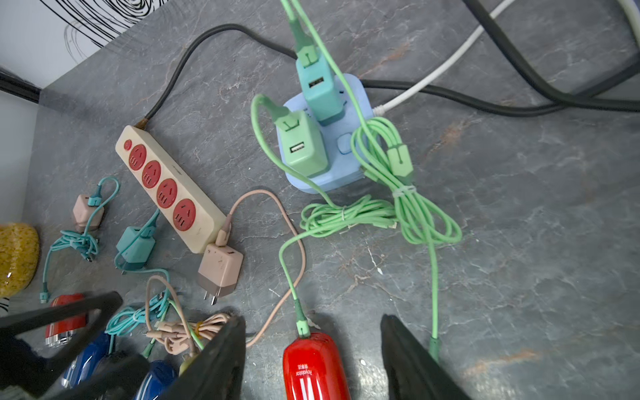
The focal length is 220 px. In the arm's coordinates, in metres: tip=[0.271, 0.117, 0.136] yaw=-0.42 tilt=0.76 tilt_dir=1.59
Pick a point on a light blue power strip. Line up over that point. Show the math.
Light blue power strip: at (343, 172)
Spot straight below the gripper: (364, 284)
Error right in the image ~ -0.011 m
Error up in the image ~ 0.095 m
Image right, in the arm's axes = (cos(yaw), sin(yaw)) = (cos(-0.42), sin(-0.42)) = (0.913, -0.408)
Image up, in the arm's axes = (-sin(yaw), cos(yaw)) = (0.408, 0.913)
Move = error right * image right + error up * image up = -0.011 * (0.913, -0.408) + 0.095 * (0.408, 0.913) = (0.029, 0.091) m
Target = tip + move = (0.271, 0.117) + (0.029, 0.091) = (0.300, 0.208) m
Length of the move = sqrt(0.029**2 + 0.091**2) = 0.096 m
Lined up to begin with (within 0.02 m)? 0.096 >= 0.02, so no
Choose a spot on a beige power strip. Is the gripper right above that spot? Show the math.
Beige power strip: at (190, 210)
Spot straight below the gripper: (364, 284)
Error right in the image ~ -0.200 m
Error up in the image ~ 0.071 m
Image right, in the arm's axes = (cos(yaw), sin(yaw)) = (cos(-0.42), sin(-0.42)) = (0.913, -0.408)
Image up, in the arm's axes = (-sin(yaw), cos(yaw)) = (0.408, 0.913)
Move = error right * image right + error up * image up = -0.200 * (0.913, -0.408) + 0.071 * (0.408, 0.913) = (-0.154, 0.146) m
Target = tip + move = (0.271, 0.117) + (-0.154, 0.146) = (0.117, 0.263) m
Length of the move = sqrt((-0.154)**2 + 0.146**2) = 0.212 m
Lined up (within 0.02 m)? 0.212 >= 0.02, so no
